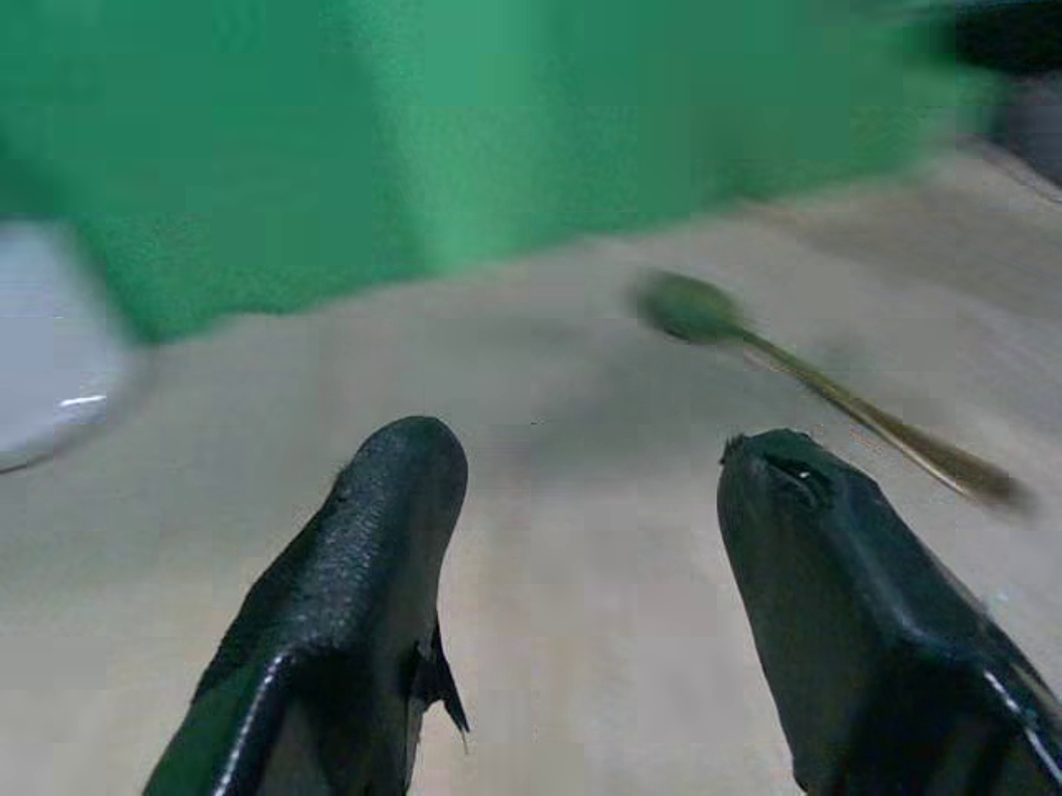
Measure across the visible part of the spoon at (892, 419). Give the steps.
Physical size ≈ 19.1 cm
Edge pixels: (642, 284), (1027, 493)
Apparent size = √((1027 - 642)² + (493 - 284)²) = 438 px
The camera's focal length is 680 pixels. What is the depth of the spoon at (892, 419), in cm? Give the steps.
Depth = focal length · physical size / apparent size = 680 · 19.1 / 438 = 29.7 cm
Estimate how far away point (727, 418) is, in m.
0.280
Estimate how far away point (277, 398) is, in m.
0.350
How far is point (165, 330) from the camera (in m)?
0.418
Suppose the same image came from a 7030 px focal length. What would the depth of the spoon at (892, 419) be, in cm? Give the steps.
Depth = focal length · physical size / apparent size = 7030 · 19.1 / 438 = 306.6 cm
